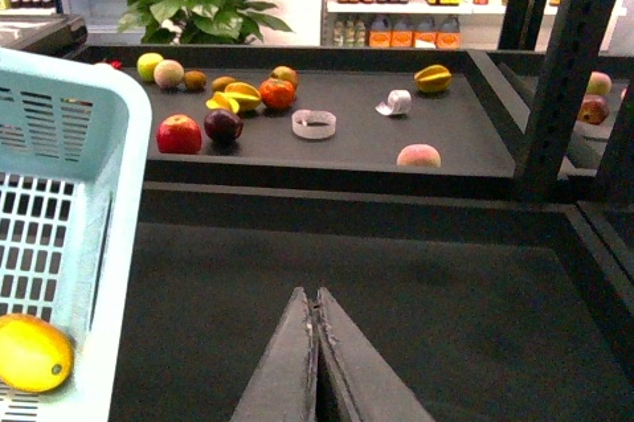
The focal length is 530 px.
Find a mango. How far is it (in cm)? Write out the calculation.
Position in the image: (29, 353)
Edges: (30, 315), (30, 392)
Size in the image = 392 - 315 = 77 px
True size ~ 6.3 cm
Distance from the camera = focal length * true size / size in the image = 530 * 6.3 / 77 = 43.4 cm
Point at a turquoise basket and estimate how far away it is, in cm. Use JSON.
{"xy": [117, 255], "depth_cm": 37.3}
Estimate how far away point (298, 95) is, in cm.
134.2
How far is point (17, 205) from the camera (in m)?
0.541
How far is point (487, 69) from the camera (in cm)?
129.9
